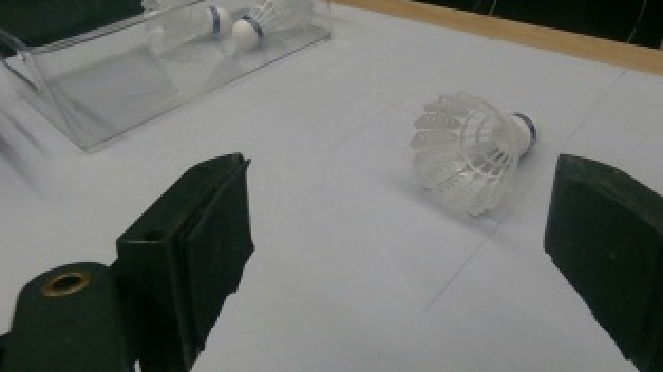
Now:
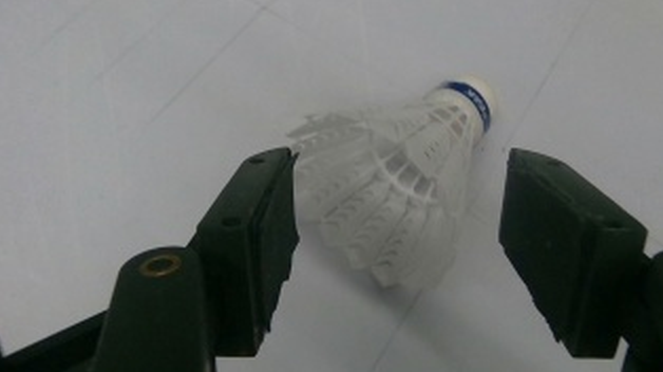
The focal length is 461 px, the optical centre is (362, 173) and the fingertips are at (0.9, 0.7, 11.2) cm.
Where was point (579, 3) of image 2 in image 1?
[596, 96]
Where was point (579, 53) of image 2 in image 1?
[599, 118]
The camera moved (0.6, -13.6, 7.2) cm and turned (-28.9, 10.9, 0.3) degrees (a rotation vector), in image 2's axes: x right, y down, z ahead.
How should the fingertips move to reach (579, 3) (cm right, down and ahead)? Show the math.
Same point in image 1: (596, 96)
Lens distortion: small
Corrected for the turn = (596, 96) rotated by (28.9, -10.9, -0.3) degrees = (533, -173)
Parallax in y = -173 - 3 = -176 px
Pixels from centre = -173 - 173 = -346 px
Depth = (focal length × move down - pixels from centre × move ahead) / parallax = (461 × (-13.6) - (-346) × 7.2) / (-176) = (-6269.6 - (-2491.2)) / (-176) = -3778.4 / (-176) = 21.5 cm
Right of the camera = (x - centre x) × depth / focal length = (579 - 362) × 21.5 / 461 = 10.1 cm
Down from the camera = (y - centre y) × depth / focal length = (3 - 173) × 21.5 / 461 = -7.9 cm
From the fingertips = (right, down, depth) - fingertips = (10.1, -7.9, 21.5) - (0.9, 0.7, 11.2) = (9.2, -8.6, 10.3) cm
Between the fingers? no
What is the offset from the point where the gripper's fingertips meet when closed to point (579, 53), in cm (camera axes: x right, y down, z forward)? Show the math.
Same point in image 1: (599, 118)
Lens distortion: small
Corrected for the turn = (599, 118) rotated by (28.9, -10.9, -0.3) degrees = (531, -142)
Parallax in y = -142 - 53 = -195 px
Pixels from centre = -142 - 173 = -315 px
Depth = (focal length × move down - pixels from centre × move ahead) / parallax = (461 × (-13.6) - (-315) × 7.2) / (-195) = (-6269.6 - (-2268)) / (-195) = -4001.6 / (-195) = 20.5 cm
Right of the camera = (x - centre x) × depth / focal length = (579 - 362) × 20.5 / 461 = 9.6 cm
Down from the camera = (y - centre y) × depth / focal length = (53 - 173) × 20.5 / 461 = -5.3 cm
From the fingertips = (right, down, depth) - fingertips = (9.6, -5.3, 20.5) - (0.9, 0.7, 11.2) = (8.7, -6.0, 9.3) cm
Between the fingers? no
